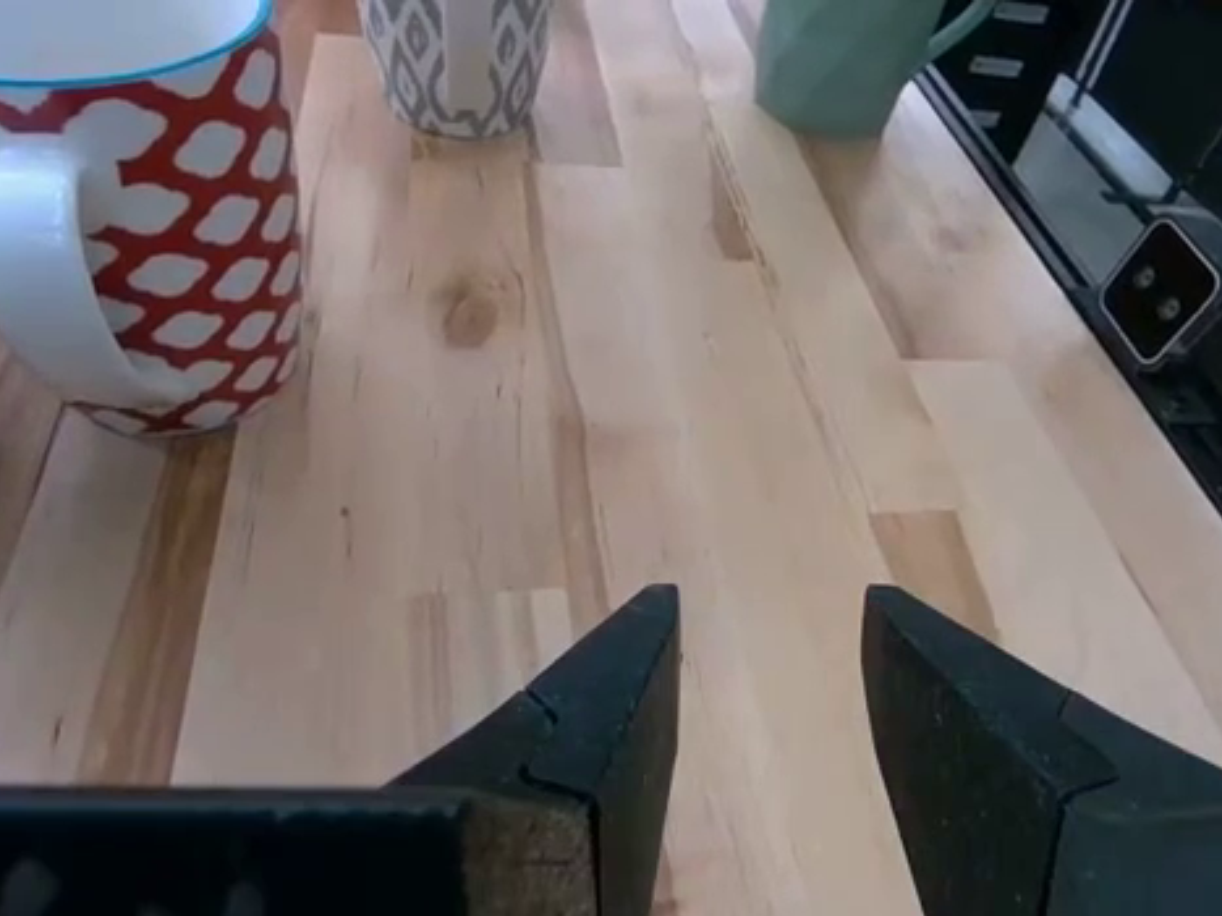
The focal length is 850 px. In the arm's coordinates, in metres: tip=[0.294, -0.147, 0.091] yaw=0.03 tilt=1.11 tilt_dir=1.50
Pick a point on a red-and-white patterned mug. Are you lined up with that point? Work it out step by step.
Red-and-white patterned mug: pixel (82, 132)
Spot straight below the gripper: (669, 884)
Offset right in the picture: about -0.129 m
Offset up in the picture: about 0.095 m
Picture right, in the arm's axes = (cos(yaw), sin(yaw)) = (cos(0.03), sin(0.03)) = (1.000, 0.030)
Picture up, in the arm's axes = (-sin(yaw), cos(yaw)) = (-0.030, 1.000)
Move = offset right * picture right + offset up * picture up = -0.129 * (1.000, 0.030) + 0.095 * (-0.030, 1.000) = (-0.132, 0.091) m
New position = tip + move = (0.294, -0.147) + (-0.132, 0.091) = (0.162, -0.056) m
Distance to move = sqrt((-0.132)^2 + 0.091^2) = 0.160 m
Lined up (within 0.02 m)? 0.160 >= 0.02, so no
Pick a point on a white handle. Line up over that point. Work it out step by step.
White handle: pixel (17, 187)
Spot straight below the gripper: (669, 884)
Offset right in the picture: about -0.133 m
Offset up in the picture: about 0.078 m
Picture right, in the arm's axes = (cos(yaw), sin(yaw)) = (cos(0.03), sin(0.03)) = (1.000, 0.030)
Picture up, in the arm's axes = (-sin(yaw), cos(yaw)) = (-0.030, 1.000)
Move = offset right * picture right + offset up * picture up = -0.133 * (1.000, 0.030) + 0.078 * (-0.030, 1.000) = (-0.135, 0.074) m
New position = tip + move = (0.294, -0.147) + (-0.135, 0.074) = (0.159, -0.073) m
Distance to move = sqrt((-0.135)^2 + 0.074^2) = 0.154 m
Lined up before moving (within 0.02 m)? 0.154 >= 0.02, so no
